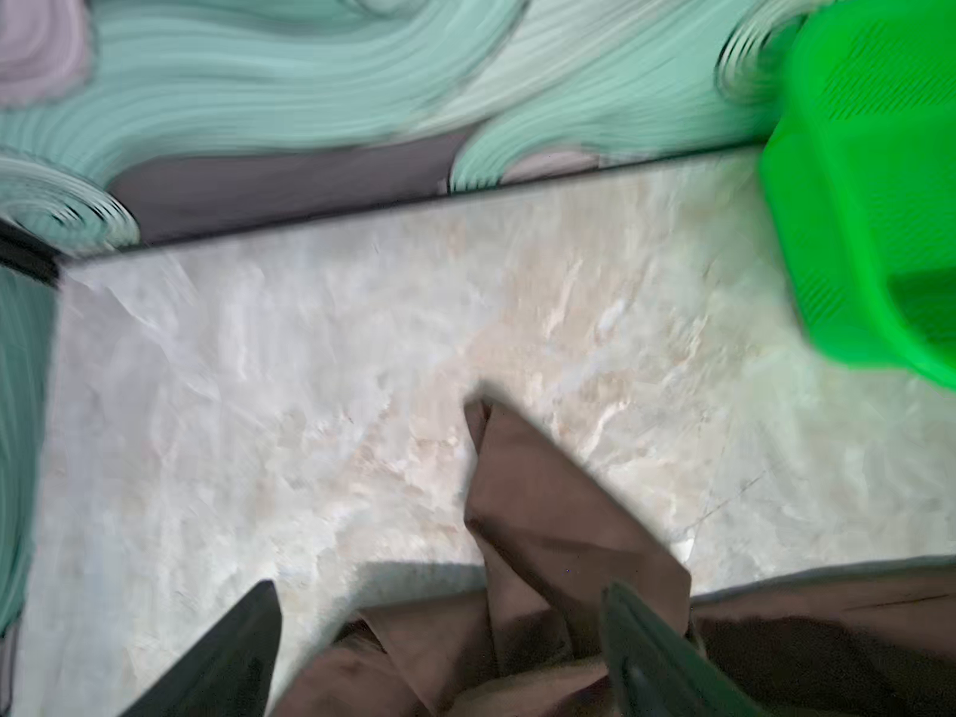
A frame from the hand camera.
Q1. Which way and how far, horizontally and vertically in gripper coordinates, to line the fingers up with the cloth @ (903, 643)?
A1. Right: 317 mm, down: 189 mm

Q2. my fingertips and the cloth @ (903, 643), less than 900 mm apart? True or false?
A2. True

